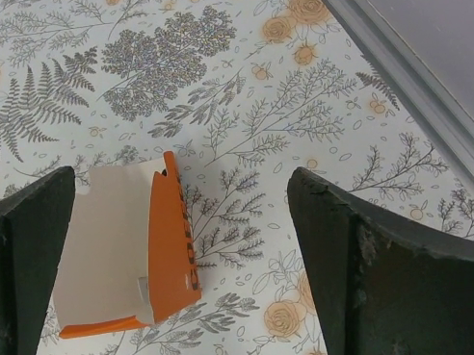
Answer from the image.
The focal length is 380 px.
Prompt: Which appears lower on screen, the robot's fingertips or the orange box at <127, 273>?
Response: the orange box at <127, 273>

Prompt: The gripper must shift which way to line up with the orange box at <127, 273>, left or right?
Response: left

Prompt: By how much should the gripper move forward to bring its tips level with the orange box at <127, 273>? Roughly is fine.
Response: roughly 0.03 m

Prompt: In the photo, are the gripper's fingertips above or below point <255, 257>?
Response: above

